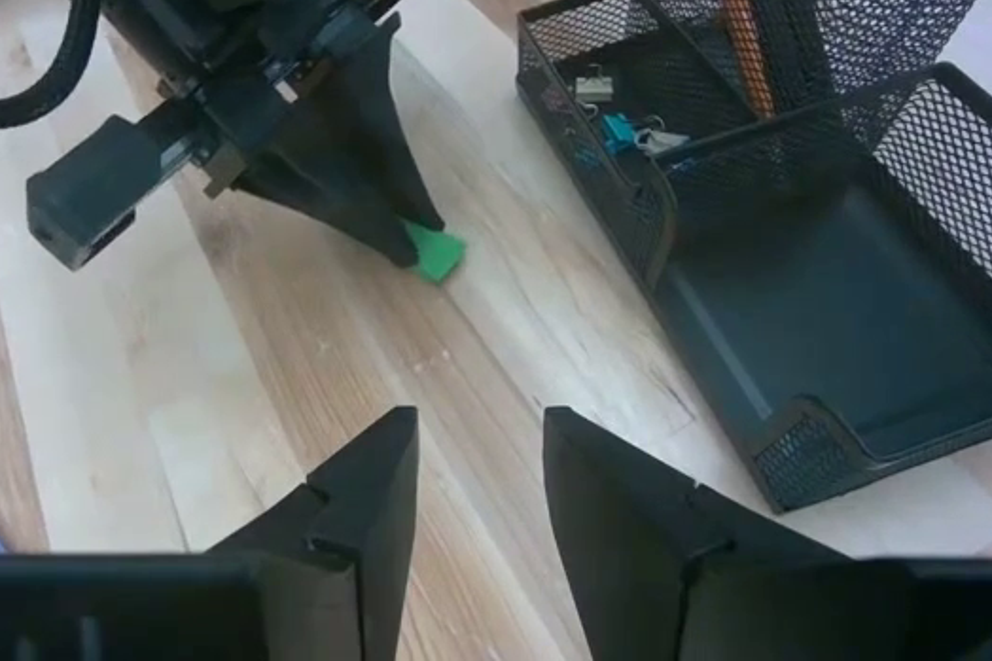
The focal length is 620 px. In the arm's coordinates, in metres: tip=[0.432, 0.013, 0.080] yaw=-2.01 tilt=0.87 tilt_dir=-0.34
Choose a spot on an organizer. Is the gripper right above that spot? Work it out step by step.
Organizer: at (799, 264)
Spot straight below the gripper: (494, 530)
Offset right in the picture ≈ 0.115 m
Offset up in the picture ≈ 0.088 m
Picture right, in the arm's axes = (cos(yaw), sin(yaw)) = (cos(-2.01), sin(-2.01)) = (-0.425, -0.905)
Picture up, in the arm's axes = (-sin(yaw), cos(yaw)) = (0.905, -0.425)
Move = offset right × picture right + offset up × picture up = 0.115 × (-0.425, -0.905) + 0.088 × (0.905, -0.425) = (0.031, -0.141) m
New position = tip + move = (0.432, 0.013) + (0.031, -0.141) = (0.463, -0.128) m
Distance to move = √(0.031² + (-0.141)²) = 0.144 m
Lined up (within 0.02 m)? 0.144 ≥ 0.02, so no
